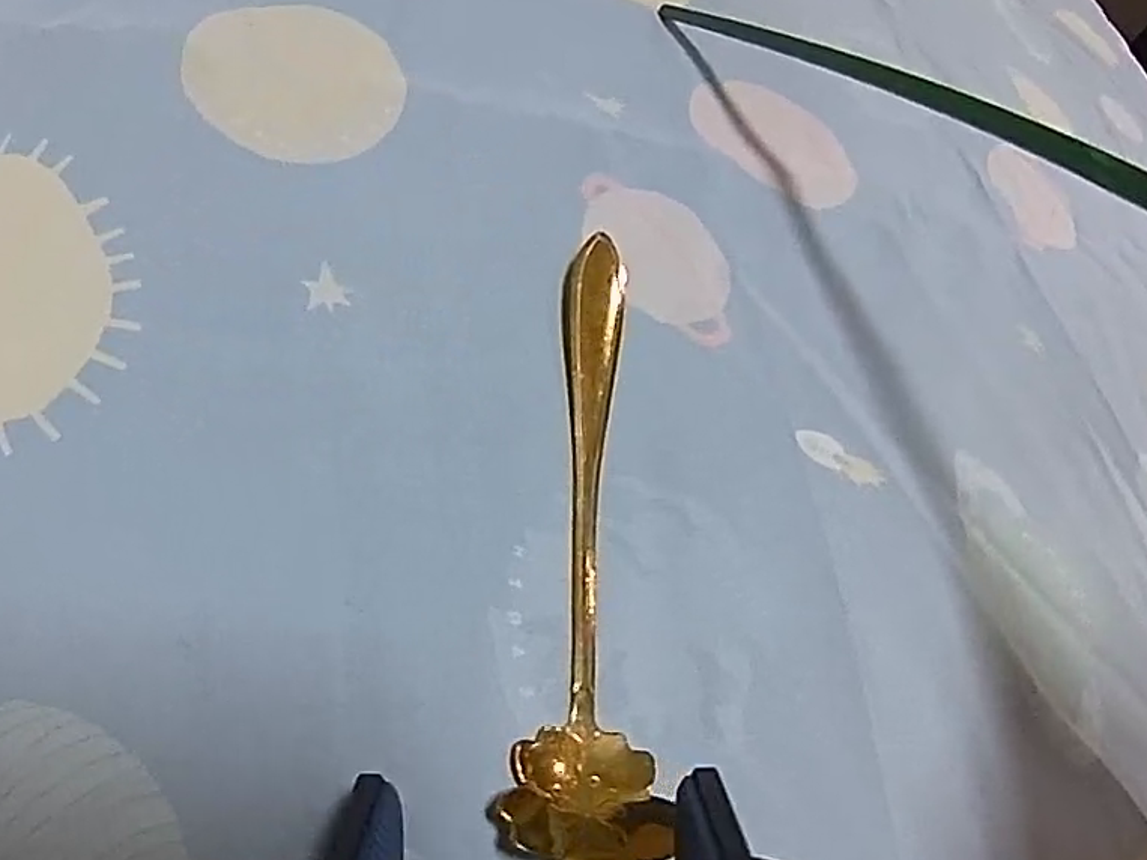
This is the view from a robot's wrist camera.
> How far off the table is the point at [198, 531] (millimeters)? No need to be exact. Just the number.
0
